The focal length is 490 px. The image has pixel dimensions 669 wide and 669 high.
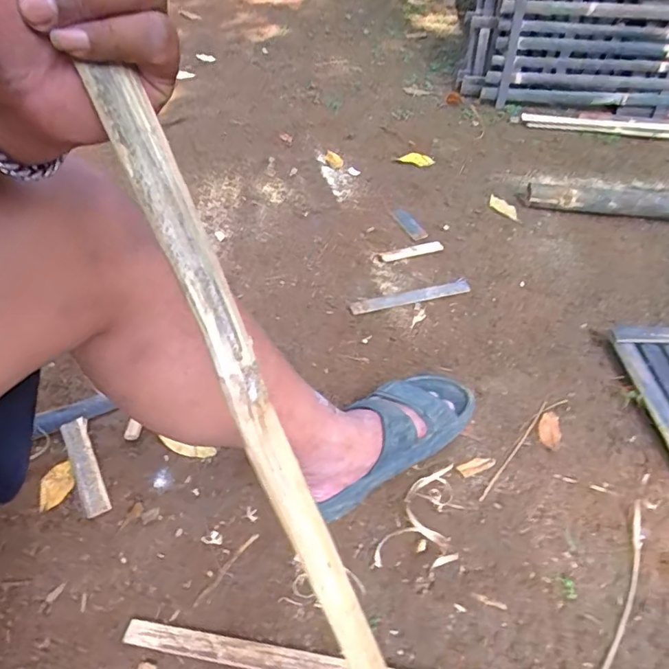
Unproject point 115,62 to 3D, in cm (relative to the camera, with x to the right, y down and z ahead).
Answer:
(-9.7, -12.1, 21.9)

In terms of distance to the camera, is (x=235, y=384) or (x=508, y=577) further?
(x=508, y=577)

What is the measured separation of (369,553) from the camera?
0.59 metres

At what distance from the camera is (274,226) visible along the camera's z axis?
1036 millimetres

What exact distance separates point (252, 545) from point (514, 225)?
2.787ft

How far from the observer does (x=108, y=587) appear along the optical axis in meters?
0.55

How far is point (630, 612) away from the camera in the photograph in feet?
1.83

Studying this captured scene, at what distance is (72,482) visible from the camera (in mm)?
626

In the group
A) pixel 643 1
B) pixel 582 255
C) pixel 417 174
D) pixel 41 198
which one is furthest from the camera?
pixel 643 1

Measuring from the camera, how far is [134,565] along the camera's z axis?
571 millimetres

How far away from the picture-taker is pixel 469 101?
61.49 inches

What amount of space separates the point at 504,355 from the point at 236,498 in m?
0.49

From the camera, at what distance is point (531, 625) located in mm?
542

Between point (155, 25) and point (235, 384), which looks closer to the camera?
point (155, 25)

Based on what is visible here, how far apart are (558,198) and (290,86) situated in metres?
0.88

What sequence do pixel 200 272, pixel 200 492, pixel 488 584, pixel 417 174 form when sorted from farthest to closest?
pixel 417 174, pixel 200 492, pixel 488 584, pixel 200 272

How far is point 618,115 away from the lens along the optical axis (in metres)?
1.53

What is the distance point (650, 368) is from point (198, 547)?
72.4 centimetres

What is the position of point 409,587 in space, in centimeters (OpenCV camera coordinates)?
(8.5, 28.8, 56.2)

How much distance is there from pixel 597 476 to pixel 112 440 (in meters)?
0.67

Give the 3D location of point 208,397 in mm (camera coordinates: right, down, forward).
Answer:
(-106, 53, 416)

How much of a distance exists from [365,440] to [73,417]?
408mm

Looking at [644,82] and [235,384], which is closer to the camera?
[235,384]
